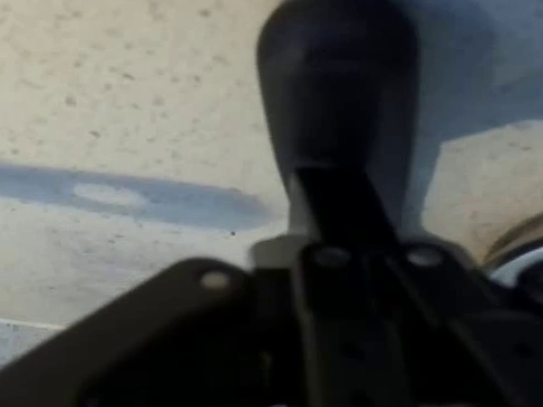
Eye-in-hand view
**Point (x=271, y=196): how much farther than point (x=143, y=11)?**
Something like 0.080 m.

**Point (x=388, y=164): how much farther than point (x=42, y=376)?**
Something like 0.073 m.

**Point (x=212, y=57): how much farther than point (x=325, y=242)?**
Something like 0.031 m.

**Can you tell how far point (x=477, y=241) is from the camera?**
0.246 m.

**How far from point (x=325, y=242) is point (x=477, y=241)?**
Approximately 0.124 m.

